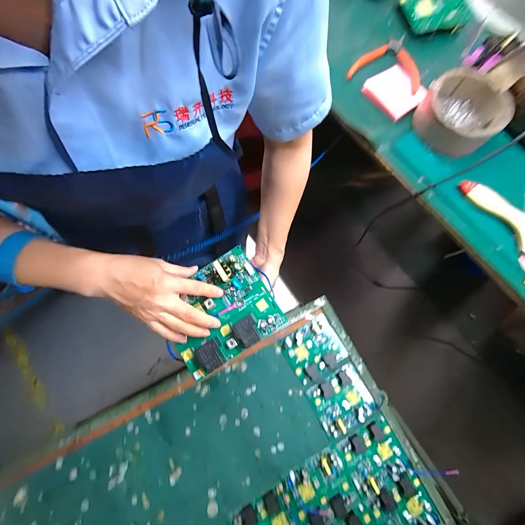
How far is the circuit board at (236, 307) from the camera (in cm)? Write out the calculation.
Endpoints: (175, 346), (266, 286)
Actual span ~ 13.2 cm
Apparent span = sqrt((266 - 175)**2 + (346 - 286)**2) = 109 px
Focal length ~ 260 px
Distance from the camera = focal length * actual span / apparent span = 260 * 13.2 / 109 = 31.5 cm
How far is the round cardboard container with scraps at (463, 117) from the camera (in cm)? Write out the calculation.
Endpoints: (487, 76), (434, 150)
Actual span ~ 14.9 cm
Apparent span = sqrt((487 - 434)**2 + (150 - 76)**2) = 91 px
Distance from the camera = focal length * actual span / apparent span = 260 * 14.9 / 91 = 42.6 cm
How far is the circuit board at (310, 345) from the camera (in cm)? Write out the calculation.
Endpoints: (298, 328), (330, 374)
Actual span ~ 13.3 cm
Apparent span = sqrt((330 - 298)**2 + (374 - 328)**2) = 56 px
Distance from the camera = focal length * actual span / apparent span = 260 * 13.3 / 56 = 61.8 cm
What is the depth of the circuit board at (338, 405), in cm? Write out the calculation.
Endpoints: (326, 378), (357, 428)
Actual span ~ 13.4 cm
Apparent span = sqrt((357 - 326)**2 + (428 - 378)**2) = 59 px
Distance from the camera = focal length * actual span / apparent span = 260 * 13.4 / 59 = 59.1 cm
